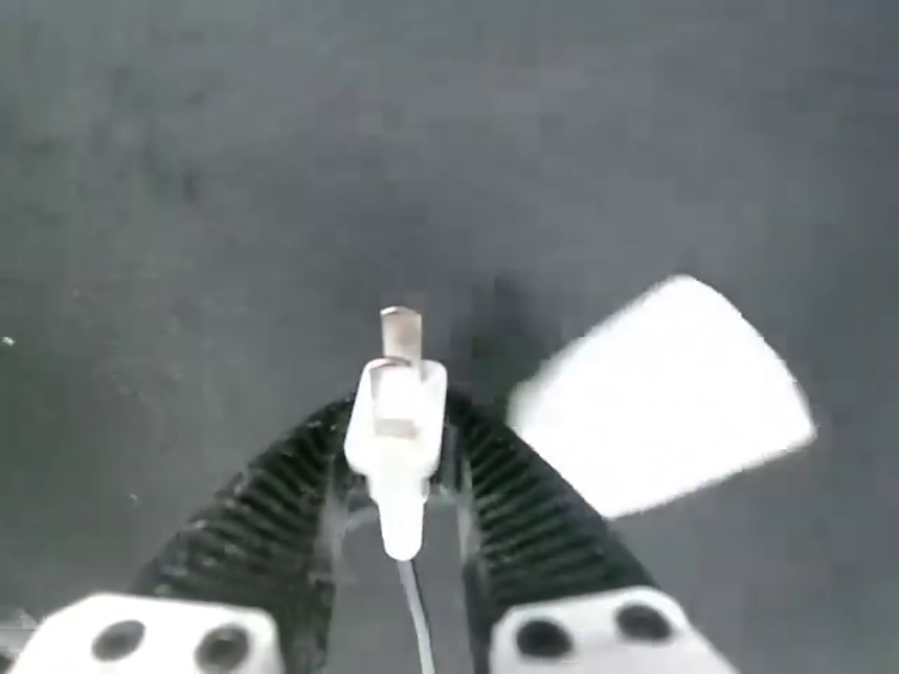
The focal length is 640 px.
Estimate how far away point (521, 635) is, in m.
0.075
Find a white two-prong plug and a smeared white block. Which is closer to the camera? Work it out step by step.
White two-prong plug: pixel (396, 455), depth ~ 11.5 cm
Smeared white block: pixel (660, 400), depth ~ 14.1 cm
Compare the depths: 11.5 < 14.1
Answer: white two-prong plug
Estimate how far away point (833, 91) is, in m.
0.102
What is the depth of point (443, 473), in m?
0.121
